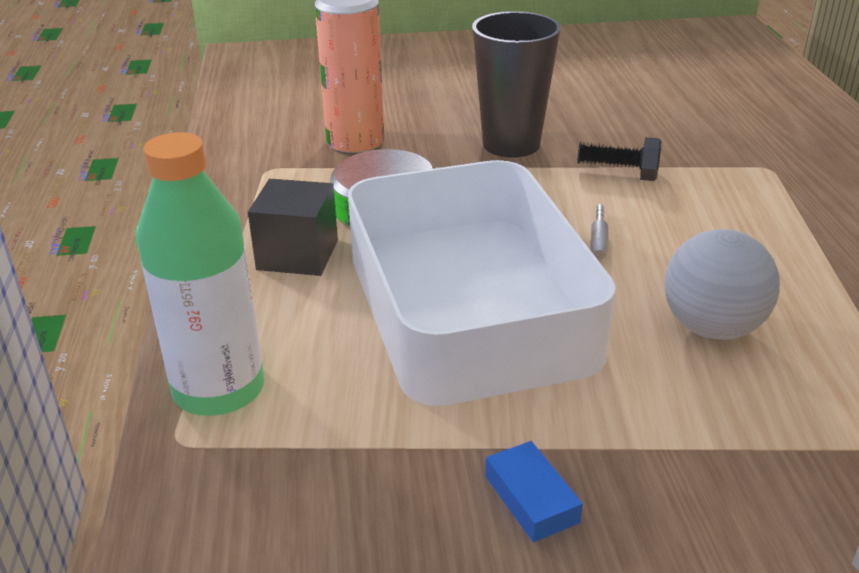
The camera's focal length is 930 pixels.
Operator: How far off is the block near x=533, y=491 from whoever took this picture?
(a) 489 millimeters (b) 341 millimeters (c) 1009 millimeters (d) 703 millimeters
Robot: (a)
Operator: what's the real distance the bin near x=476, y=276 to the point at x=540, y=531
(a) 138 millimeters (b) 236 millimeters
Robot: (b)
Operator: I'm trying to figure out if the point at x=560, y=406 or the point at x=453, y=226 is closer to the camera. Which?
(a) the point at x=453, y=226 (b) the point at x=560, y=406
Robot: (b)
Operator: Looking at this photo, what's the depth of the point at x=548, y=21?
(a) 801 millimeters (b) 3509 millimeters (c) 7345 millimeters (d) 1676 millimeters
Robot: (a)
Operator: Need to know if the bottle near x=198, y=281 is further from the camera than the point at x=539, y=93.
(a) No (b) Yes
Robot: (a)
